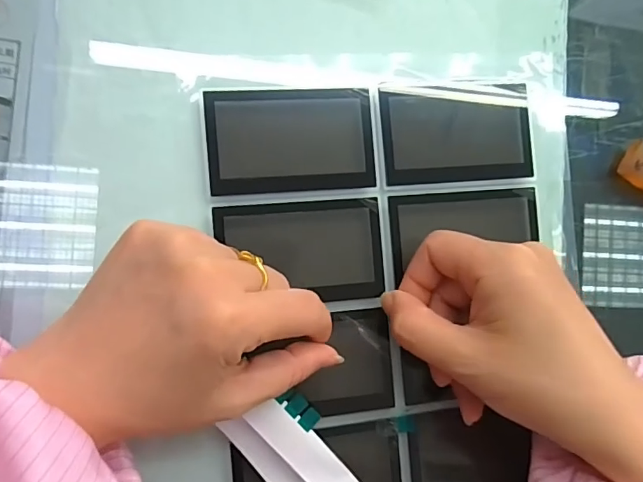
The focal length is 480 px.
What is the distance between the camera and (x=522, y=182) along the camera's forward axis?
0.27 meters

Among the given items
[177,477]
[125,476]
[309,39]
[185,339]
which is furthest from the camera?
[309,39]

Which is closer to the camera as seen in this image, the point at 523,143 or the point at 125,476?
the point at 125,476

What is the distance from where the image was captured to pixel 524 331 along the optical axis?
0.644ft

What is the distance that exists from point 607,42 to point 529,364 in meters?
0.21

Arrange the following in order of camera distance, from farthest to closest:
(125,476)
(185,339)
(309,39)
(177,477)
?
(309,39), (177,477), (125,476), (185,339)

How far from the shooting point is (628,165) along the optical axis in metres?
0.28

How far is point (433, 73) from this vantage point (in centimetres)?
26.7

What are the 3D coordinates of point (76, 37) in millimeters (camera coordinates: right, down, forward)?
(-120, -100, 234)

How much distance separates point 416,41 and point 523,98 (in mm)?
67

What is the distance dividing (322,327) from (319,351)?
0.02 metres

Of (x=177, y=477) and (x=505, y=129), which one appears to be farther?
(x=505, y=129)

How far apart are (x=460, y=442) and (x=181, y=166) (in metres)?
0.23

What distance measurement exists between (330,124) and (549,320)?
140 mm

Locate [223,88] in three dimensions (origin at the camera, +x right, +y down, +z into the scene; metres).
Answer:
(-0.050, -0.077, 0.243)

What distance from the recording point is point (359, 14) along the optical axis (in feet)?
0.86

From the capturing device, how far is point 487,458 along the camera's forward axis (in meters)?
0.30

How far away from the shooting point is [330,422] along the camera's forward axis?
0.24m

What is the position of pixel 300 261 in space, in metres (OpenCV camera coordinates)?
(-0.011, 0.011, 0.248)

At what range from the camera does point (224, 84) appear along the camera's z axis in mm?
243

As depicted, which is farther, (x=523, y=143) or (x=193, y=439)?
(x=523, y=143)

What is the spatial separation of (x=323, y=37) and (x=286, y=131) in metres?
0.06

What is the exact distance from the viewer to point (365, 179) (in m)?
0.26
